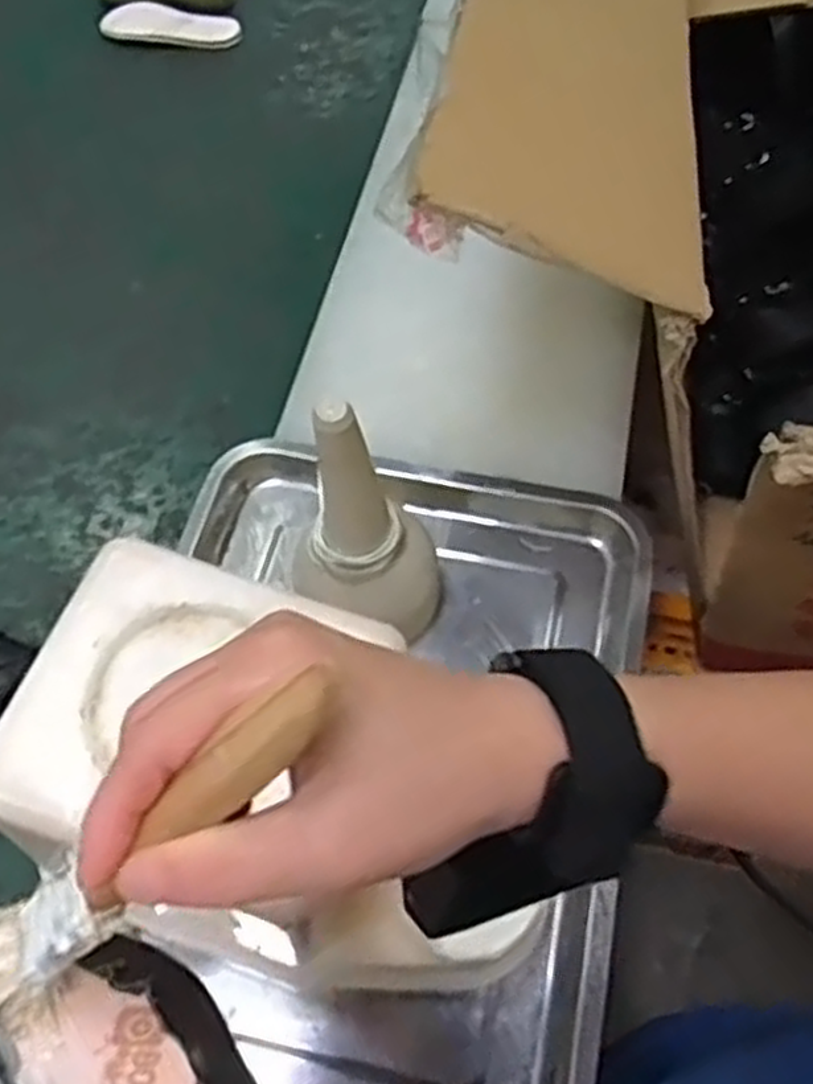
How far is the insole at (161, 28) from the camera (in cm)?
103.6
